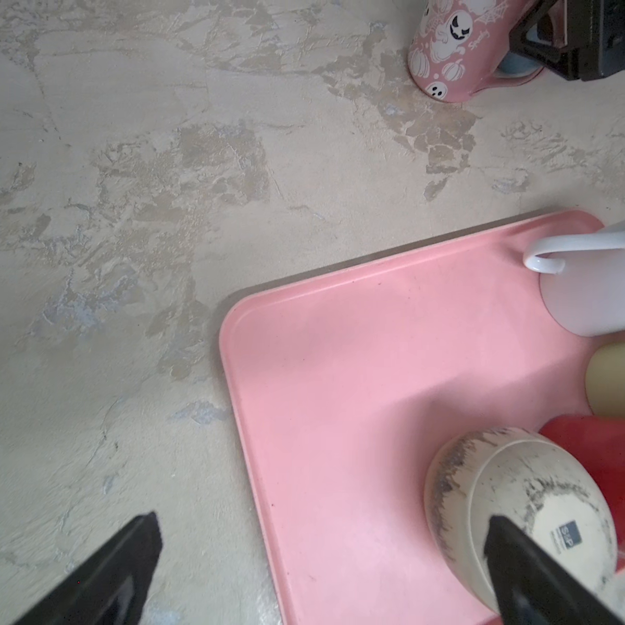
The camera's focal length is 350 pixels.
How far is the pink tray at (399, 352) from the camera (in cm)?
29.4
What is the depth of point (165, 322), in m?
0.272
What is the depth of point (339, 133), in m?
0.337
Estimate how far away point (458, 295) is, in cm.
31.2
